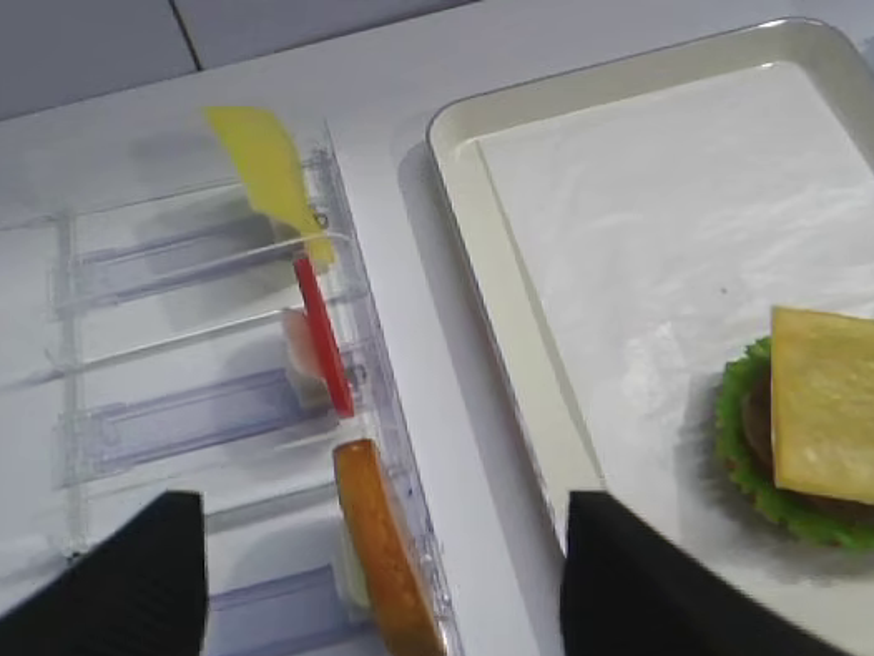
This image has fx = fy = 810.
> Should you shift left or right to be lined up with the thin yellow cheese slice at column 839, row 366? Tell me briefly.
Right!
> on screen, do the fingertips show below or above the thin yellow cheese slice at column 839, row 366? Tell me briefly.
In the shot, the fingertips are below the thin yellow cheese slice at column 839, row 366.
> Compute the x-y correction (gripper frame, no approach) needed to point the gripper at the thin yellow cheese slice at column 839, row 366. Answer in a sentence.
It's 7.9in right and 2.5in down in the gripper's frame.
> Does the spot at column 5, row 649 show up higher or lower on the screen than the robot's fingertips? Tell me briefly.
The spot at column 5, row 649 is lower in the picture.
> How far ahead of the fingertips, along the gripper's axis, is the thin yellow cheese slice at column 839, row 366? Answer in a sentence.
I'd say 9.0in.
